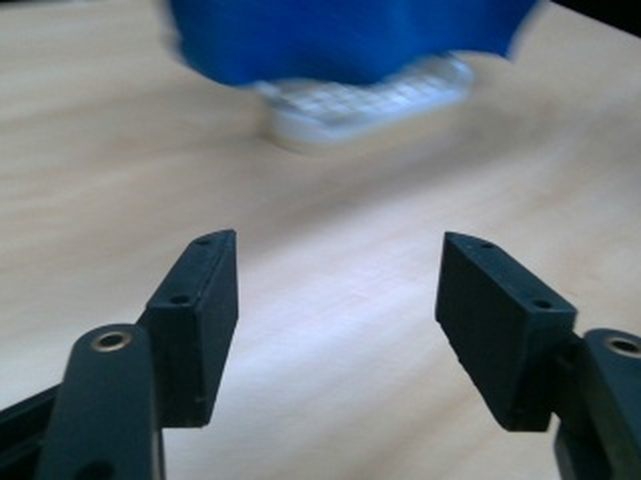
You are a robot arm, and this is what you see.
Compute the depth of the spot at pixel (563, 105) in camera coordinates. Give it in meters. I'd estimate 0.373 meters.
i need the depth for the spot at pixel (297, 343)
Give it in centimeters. It's roughly 19.1 centimeters from the lens.
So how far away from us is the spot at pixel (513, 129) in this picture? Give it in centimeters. The depth is 33.6 centimeters.
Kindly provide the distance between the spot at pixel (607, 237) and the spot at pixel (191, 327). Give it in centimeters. I get 27.5 centimeters.
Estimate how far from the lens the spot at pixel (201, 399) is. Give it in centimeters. I'd estimate 7.4 centimeters.
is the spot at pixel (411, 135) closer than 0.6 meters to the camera yes
